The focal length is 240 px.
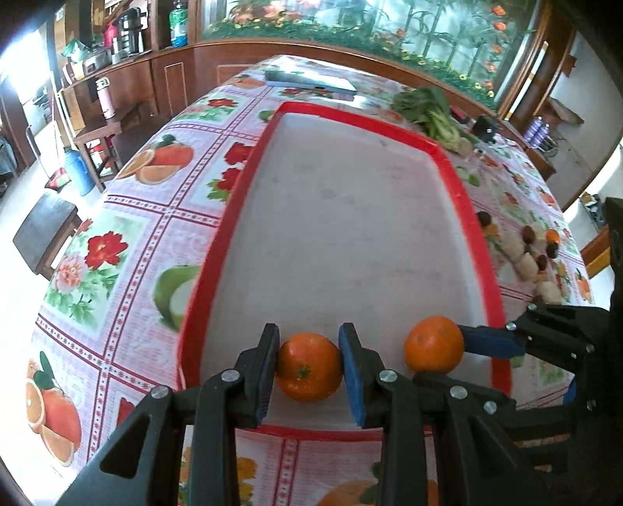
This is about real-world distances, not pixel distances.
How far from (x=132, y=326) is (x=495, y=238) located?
354 mm

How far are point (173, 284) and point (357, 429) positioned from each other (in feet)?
0.468

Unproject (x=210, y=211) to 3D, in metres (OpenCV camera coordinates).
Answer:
(-0.073, -0.043, 0.167)

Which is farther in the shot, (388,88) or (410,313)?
(388,88)

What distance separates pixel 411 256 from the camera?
0.177 meters

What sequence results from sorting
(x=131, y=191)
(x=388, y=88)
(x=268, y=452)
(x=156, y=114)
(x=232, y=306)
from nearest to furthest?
(x=268, y=452) < (x=232, y=306) < (x=131, y=191) < (x=388, y=88) < (x=156, y=114)

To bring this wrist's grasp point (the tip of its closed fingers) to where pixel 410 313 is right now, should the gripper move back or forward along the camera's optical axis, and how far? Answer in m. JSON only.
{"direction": "forward", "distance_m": 0.022}

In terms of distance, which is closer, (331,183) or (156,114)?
(331,183)

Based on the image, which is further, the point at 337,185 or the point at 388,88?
the point at 388,88

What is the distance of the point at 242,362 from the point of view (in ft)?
0.288

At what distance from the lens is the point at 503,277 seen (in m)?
0.192

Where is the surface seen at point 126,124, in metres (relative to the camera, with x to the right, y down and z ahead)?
(-0.895, -0.711, 0.759)

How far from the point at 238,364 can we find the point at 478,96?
161.6 cm

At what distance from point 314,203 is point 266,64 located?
0.445 metres

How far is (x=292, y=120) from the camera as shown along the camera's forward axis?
23.8cm

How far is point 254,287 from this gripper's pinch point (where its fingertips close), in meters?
0.042

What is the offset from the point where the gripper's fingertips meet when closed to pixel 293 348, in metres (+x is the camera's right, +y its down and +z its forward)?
(-0.007, 0.002, -0.026)

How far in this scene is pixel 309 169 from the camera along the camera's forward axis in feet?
0.676

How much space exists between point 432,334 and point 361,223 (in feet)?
0.337

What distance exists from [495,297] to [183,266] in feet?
0.750

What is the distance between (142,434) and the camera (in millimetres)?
48

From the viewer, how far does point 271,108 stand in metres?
0.266

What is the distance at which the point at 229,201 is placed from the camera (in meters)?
0.139

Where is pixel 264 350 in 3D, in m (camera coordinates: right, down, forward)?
(-0.018, 0.034, 0.094)

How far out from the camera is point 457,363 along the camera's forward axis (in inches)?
4.31

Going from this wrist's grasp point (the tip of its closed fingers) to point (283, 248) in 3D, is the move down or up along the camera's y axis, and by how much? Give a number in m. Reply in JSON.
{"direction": "up", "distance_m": 0.048}

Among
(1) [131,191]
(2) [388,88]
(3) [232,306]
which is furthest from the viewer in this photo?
(2) [388,88]
